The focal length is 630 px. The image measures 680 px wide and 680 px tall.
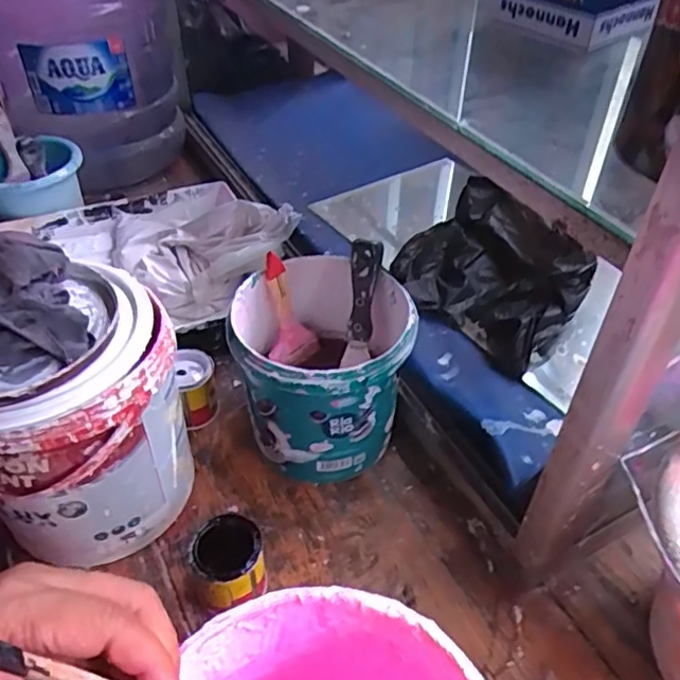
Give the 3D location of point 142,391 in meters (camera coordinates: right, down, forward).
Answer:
(-0.144, 0.038, 0.459)

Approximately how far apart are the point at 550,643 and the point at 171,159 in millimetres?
864

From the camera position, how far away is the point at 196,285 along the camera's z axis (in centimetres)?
74.2

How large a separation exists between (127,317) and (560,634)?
0.427m

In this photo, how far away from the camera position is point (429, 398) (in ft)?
2.016

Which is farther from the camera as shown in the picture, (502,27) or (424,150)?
(424,150)

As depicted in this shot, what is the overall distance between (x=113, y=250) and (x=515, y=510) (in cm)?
55.4

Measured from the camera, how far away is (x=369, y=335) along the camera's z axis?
0.609 meters

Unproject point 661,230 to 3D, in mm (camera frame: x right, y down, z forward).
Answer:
(159, -54, 312)

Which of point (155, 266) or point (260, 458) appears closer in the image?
point (260, 458)

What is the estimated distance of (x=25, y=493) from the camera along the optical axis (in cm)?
46.7

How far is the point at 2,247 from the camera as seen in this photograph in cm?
42.1

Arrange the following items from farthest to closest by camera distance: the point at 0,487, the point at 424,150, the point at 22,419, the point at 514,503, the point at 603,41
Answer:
the point at 424,150 > the point at 603,41 > the point at 514,503 > the point at 0,487 > the point at 22,419

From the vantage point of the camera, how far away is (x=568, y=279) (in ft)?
2.264

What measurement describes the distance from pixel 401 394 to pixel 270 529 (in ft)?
0.596

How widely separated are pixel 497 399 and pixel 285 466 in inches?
8.56

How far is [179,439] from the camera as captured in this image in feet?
1.829

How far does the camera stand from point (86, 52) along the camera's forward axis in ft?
2.671

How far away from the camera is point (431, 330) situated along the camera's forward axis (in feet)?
2.310

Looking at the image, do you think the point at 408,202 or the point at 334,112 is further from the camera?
the point at 408,202

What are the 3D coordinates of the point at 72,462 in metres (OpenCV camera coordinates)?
(-0.193, 0.088, 0.455)

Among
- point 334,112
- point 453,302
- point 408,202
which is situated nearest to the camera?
point 453,302

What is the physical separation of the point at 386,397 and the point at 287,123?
0.694m
